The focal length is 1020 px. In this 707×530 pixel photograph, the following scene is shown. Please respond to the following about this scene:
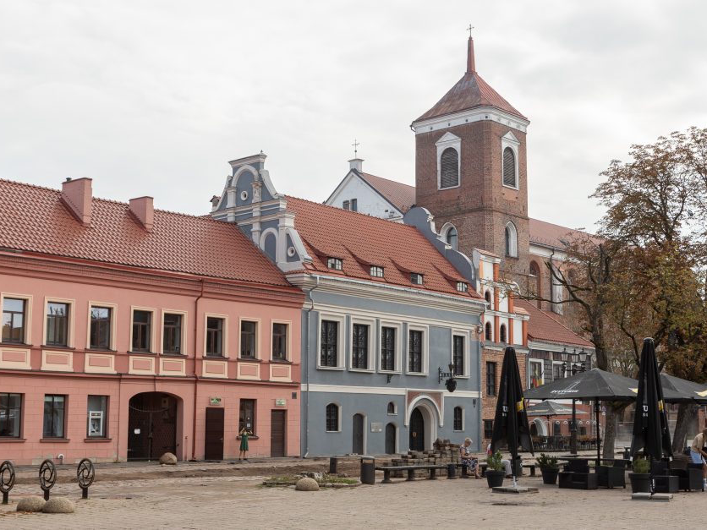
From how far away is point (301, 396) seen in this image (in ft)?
130

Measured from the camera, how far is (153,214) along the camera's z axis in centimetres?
3888

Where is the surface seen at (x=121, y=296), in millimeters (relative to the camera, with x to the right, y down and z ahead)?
(-7771, 1047, 34347)

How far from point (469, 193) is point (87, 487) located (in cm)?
4777

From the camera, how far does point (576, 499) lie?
21.0 m

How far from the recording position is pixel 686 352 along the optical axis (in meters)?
32.1

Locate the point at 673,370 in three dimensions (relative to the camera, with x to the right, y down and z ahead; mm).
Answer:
(10989, 3629, 35067)

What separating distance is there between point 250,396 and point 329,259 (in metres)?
6.95

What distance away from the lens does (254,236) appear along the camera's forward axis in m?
42.4

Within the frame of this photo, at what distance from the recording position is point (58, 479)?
2620cm

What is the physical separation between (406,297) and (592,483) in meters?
21.1

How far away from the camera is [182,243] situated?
3859cm

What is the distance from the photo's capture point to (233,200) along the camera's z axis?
43825mm

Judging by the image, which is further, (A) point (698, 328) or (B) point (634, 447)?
(A) point (698, 328)

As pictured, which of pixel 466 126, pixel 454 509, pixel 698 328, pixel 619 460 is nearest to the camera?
pixel 454 509

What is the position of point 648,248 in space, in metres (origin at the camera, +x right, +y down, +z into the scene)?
(10.00, -0.55, 34.67)

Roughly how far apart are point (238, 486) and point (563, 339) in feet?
128

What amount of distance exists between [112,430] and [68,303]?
14.5ft

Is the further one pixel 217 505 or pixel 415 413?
pixel 415 413

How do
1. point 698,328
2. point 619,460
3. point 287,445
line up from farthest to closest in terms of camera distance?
1. point 287,445
2. point 698,328
3. point 619,460

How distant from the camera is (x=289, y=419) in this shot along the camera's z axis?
128ft

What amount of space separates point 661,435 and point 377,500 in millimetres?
6234

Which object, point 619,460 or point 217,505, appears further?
point 619,460
